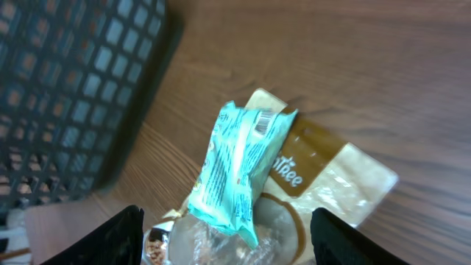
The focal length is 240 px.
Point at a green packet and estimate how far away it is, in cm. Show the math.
Pixel: (249, 133)
Opposite edges: (220, 231), (256, 109)
Size in the image = sqrt((256 - 220)**2 + (231 - 109)**2) = 127 px
Physical size ~ 11.2 cm
Distance from the camera = focal length * physical size / size in the image = 240 * 11.2 / 127 = 21.2 cm
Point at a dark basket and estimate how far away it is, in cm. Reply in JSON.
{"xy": [87, 48], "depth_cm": 27.8}
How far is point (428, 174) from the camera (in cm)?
16.7
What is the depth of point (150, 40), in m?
0.331
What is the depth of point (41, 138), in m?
0.280
